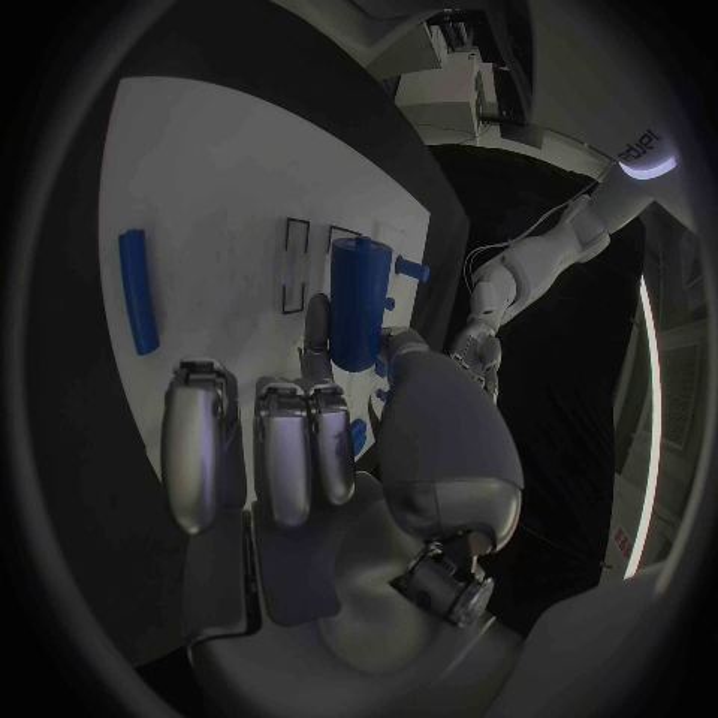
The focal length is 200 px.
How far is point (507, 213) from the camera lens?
86.1 centimetres

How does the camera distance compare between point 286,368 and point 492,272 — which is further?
point 492,272

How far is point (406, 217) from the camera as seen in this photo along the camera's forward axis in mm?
247

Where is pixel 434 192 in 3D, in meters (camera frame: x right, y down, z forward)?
(0.144, -0.238, 0.297)

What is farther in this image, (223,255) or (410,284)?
(410,284)

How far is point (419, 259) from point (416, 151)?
139mm

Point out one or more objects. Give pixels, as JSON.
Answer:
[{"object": "blue cylinder", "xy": [359, 298]}, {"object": "bar", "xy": [138, 289]}]

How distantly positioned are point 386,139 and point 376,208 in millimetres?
72

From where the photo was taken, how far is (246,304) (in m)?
0.128

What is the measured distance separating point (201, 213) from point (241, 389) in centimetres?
10.5

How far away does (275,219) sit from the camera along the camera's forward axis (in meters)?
0.124

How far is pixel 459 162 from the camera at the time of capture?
3.183 ft

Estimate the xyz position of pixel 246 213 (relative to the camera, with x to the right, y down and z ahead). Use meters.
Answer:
(-0.070, -0.075, 0.107)

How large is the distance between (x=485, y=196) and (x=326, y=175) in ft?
4.318

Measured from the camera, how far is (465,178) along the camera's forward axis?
38.17 inches

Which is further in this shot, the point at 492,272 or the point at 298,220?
the point at 492,272

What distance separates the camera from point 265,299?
0.139m

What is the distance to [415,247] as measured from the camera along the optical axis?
288mm
